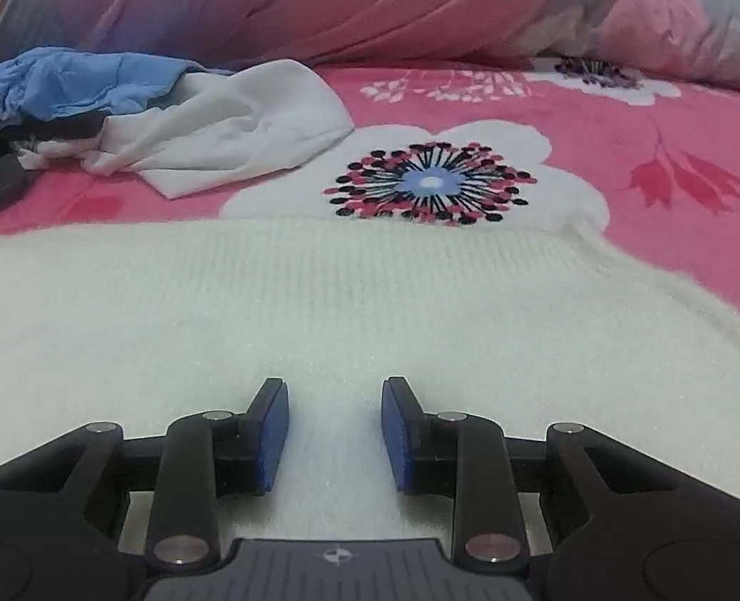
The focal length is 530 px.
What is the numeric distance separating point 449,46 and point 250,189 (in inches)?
13.93

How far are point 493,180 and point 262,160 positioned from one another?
6.22 inches

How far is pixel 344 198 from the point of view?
1.077 ft

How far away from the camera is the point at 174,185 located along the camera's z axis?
34.1 cm

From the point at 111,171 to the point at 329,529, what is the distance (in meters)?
0.347

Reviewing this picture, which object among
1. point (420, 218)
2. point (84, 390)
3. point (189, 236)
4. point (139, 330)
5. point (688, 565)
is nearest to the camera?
point (688, 565)

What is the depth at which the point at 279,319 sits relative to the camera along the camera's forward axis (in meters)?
0.169

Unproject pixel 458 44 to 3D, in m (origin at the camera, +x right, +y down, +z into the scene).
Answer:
(0.106, -0.292, 0.559)

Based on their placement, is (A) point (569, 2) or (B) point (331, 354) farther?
(A) point (569, 2)

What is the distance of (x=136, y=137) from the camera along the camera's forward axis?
1.177ft

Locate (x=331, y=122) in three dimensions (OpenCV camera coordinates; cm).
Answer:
(-2.9, -13.7, 39.6)

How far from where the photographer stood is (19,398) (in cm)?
13.5

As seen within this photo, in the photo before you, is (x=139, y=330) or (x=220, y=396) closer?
(x=220, y=396)

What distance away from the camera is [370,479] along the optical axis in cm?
11.9

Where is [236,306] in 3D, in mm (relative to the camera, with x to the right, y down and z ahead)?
(-45, 2, 175)

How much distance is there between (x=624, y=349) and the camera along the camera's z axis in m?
0.145

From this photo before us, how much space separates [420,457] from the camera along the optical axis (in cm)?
9.4

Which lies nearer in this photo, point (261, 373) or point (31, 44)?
point (261, 373)

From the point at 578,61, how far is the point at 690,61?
0.181 metres

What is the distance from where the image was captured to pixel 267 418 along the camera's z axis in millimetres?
106

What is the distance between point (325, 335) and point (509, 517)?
0.340 ft

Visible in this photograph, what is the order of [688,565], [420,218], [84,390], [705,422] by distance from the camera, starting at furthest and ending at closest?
1. [420,218]
2. [84,390]
3. [705,422]
4. [688,565]

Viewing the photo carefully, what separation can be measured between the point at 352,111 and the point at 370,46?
14.3cm
